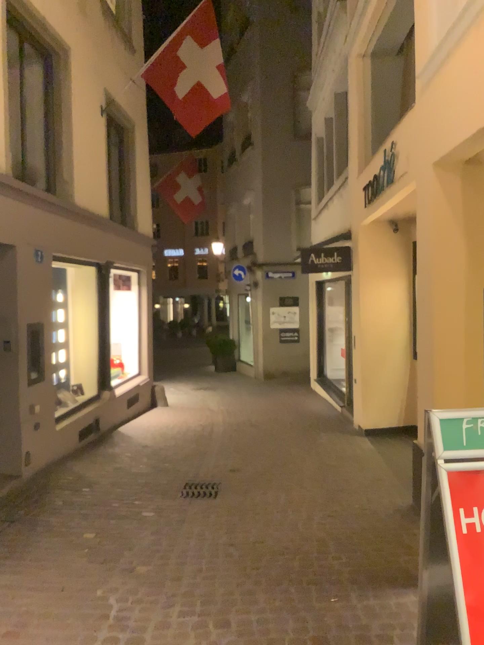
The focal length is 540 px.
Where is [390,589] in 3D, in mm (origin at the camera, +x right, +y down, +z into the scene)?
(859, 1572, 3104)

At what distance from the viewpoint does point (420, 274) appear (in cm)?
425

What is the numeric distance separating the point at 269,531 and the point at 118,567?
3.73ft

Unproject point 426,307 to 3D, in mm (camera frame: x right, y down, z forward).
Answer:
(1448, -63, 4238)

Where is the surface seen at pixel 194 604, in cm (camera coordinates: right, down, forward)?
(-26, 162, 304)

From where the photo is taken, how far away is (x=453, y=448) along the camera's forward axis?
2.04 m

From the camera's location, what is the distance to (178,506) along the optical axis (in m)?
4.61

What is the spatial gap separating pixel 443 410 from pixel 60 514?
136 inches

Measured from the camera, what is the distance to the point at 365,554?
3.56m

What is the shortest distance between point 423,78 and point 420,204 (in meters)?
0.95

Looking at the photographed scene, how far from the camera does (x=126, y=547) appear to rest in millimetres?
3795

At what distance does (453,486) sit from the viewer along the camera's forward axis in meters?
2.03

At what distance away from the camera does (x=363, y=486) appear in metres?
4.95

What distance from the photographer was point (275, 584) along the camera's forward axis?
3.23 meters

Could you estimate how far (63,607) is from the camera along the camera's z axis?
9.89 ft
